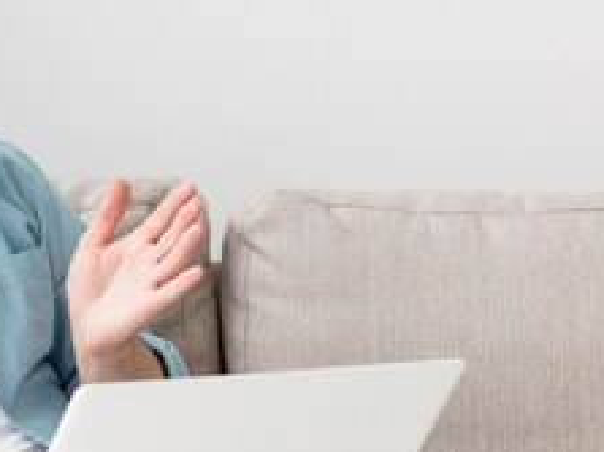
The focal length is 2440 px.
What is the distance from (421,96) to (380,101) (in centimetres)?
6

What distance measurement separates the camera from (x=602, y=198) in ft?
9.28

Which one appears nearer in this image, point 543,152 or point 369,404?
point 369,404

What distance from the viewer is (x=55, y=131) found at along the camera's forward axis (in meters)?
3.36

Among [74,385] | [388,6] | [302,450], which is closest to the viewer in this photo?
[302,450]

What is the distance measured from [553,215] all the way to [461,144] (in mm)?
605

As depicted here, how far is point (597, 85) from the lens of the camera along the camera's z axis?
3376 millimetres

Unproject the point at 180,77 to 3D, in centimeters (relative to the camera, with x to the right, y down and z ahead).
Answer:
(-17, -21, 336)

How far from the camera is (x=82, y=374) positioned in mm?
2341

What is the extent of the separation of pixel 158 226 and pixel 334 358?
580 mm

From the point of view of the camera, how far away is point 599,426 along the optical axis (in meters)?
2.70

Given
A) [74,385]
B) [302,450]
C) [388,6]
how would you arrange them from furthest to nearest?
[388,6]
[74,385]
[302,450]

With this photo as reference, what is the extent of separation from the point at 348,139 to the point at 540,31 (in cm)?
30

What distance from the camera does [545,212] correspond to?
279 centimetres

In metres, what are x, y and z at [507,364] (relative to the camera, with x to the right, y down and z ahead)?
(0.22, 0.15, 2.70)

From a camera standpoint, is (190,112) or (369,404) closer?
(369,404)

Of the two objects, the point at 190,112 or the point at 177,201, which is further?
the point at 190,112

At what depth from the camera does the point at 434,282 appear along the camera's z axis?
272cm

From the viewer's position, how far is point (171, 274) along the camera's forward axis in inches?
85.6

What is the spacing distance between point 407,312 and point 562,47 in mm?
776

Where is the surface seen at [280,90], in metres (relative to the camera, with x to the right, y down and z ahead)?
(-0.03, -0.19, 3.37)

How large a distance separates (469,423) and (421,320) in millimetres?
125

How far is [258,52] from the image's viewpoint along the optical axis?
3.36 metres
